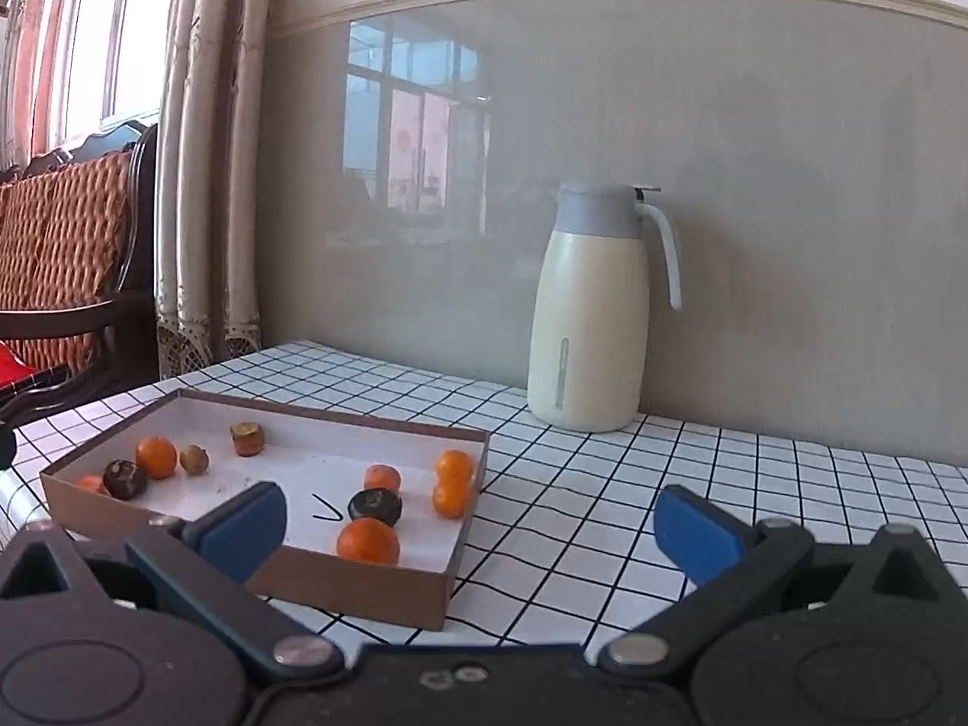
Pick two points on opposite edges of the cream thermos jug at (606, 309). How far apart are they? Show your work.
True size ~ 27.8 cm
Edge pixels: (591, 432), (623, 182)
Apparent size = sqrt((623 - 591)**2 + (432 - 182)**2) = 252 px
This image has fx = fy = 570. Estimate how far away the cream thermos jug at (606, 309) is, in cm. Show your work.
Distance from the camera = focal length * true size / apparent size = 570 * 27.8 / 252 = 62.9 cm
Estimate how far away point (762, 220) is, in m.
0.601
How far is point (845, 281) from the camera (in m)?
0.566
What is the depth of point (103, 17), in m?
1.327
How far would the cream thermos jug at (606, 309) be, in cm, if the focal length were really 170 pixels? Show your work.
Distance from the camera = focal length * true size / apparent size = 170 * 27.8 / 252 = 18.8 cm
